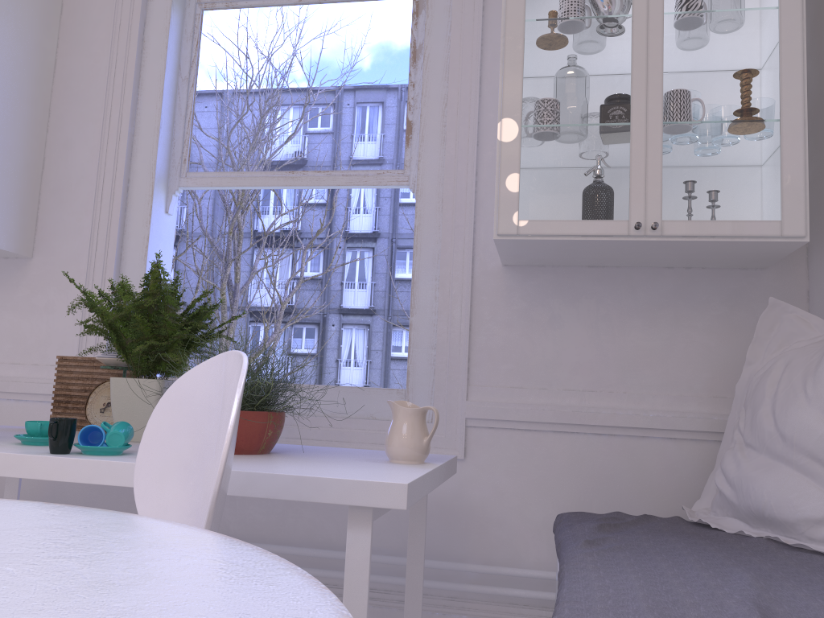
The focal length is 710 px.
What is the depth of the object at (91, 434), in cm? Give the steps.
Endpoints: (78, 435), (105, 435)
Real size ≈ 6.3 cm
Apparent size = 105 − 78 = 27 px
Distance from the camera = focal length × real size / apparent size = 710 × 6.3 / 27 = 165.7 cm
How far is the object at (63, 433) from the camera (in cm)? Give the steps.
Endpoints: (62, 417), (62, 454)
Real size ≈ 8.0 cm
Apparent size = 454 − 417 = 37 px
Distance from the camera = focal length × real size / apparent size = 710 × 8.0 / 37 = 153.5 cm
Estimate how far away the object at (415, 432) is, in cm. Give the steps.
Endpoints: (406, 401), (406, 464)
Real size ≈ 15.8 cm
Apparent size = 464 − 401 = 63 px
Distance from the camera = focal length × real size / apparent size = 710 × 15.8 / 63 = 178.1 cm
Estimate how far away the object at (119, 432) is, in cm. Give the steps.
Endpoints: (106, 434), (134, 434)
Real size ≈ 6.2 cm
Apparent size = 134 − 106 = 28 px
Distance from the camera = focal length × real size / apparent size = 710 × 6.2 / 28 = 157.2 cm
